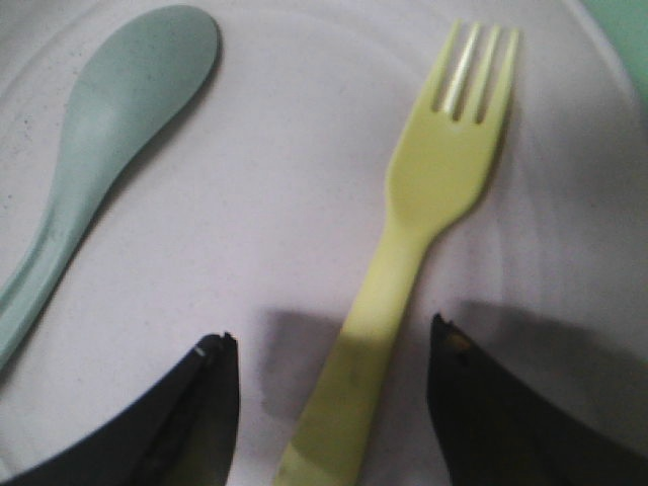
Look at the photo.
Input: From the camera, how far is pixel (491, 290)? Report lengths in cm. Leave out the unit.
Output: 13.2
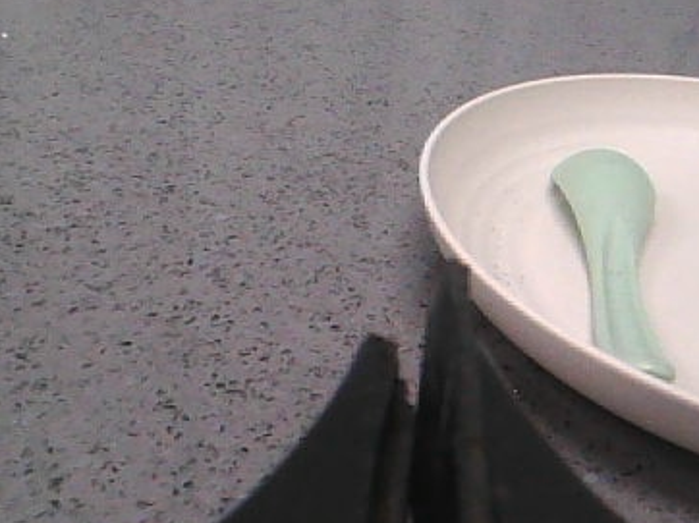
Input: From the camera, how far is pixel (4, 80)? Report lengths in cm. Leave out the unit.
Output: 39.9
